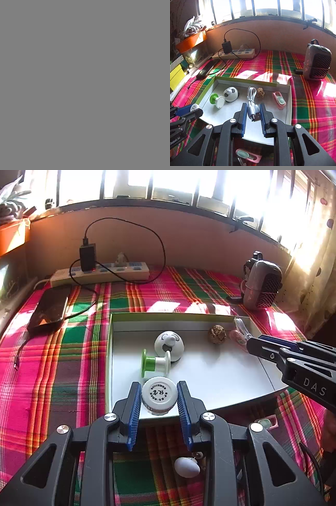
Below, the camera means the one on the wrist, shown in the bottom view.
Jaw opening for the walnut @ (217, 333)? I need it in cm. Roughly 2.8 cm.
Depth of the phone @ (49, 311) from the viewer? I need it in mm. I'd estimate 238 mm.
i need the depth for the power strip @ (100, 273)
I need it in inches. 13.2 in, roughly.
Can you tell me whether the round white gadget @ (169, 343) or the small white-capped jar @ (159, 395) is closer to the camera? It's the small white-capped jar.
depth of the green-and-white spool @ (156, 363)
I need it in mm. 176 mm or so.
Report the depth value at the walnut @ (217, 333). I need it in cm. Roughly 22.5 cm.
